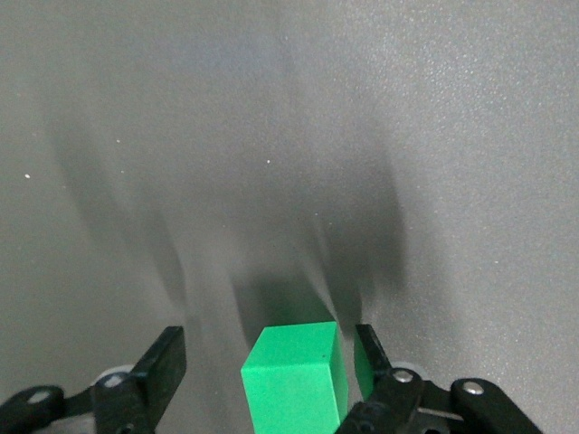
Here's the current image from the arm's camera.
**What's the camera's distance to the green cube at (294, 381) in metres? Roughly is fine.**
0.12 metres.

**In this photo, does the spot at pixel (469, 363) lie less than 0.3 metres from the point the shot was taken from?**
Yes.

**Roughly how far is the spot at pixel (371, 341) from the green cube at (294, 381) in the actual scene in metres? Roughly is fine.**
0.03 metres.

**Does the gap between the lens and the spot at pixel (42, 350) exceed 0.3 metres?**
No.

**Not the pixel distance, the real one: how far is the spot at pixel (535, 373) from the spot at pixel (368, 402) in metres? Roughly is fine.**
0.09 metres.

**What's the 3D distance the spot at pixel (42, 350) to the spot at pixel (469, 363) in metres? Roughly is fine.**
0.21 metres.

